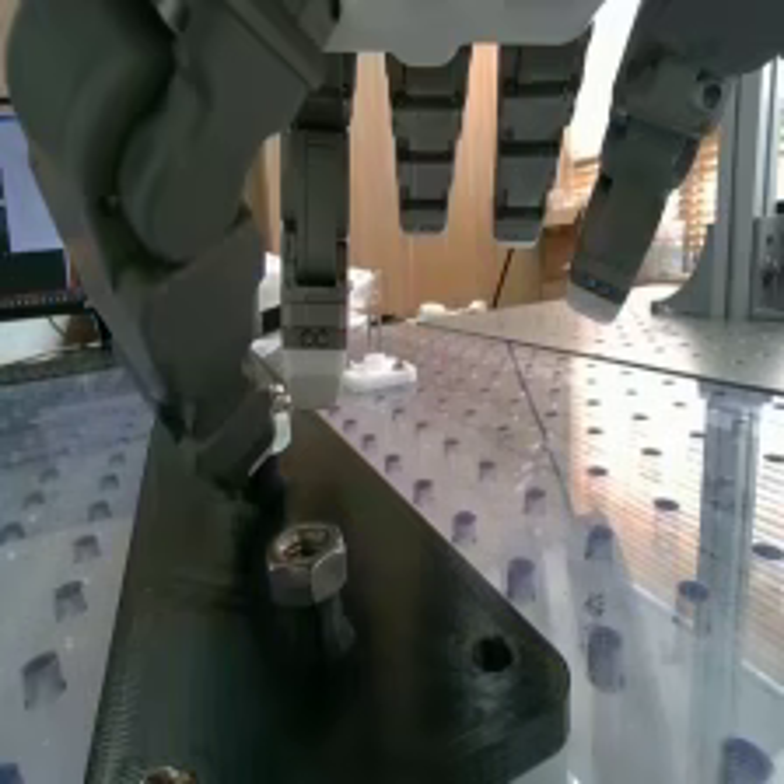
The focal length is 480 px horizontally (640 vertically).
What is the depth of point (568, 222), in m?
3.04
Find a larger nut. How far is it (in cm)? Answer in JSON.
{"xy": [306, 565], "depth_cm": 7.7}
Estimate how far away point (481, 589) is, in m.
0.09
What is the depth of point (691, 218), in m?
2.52
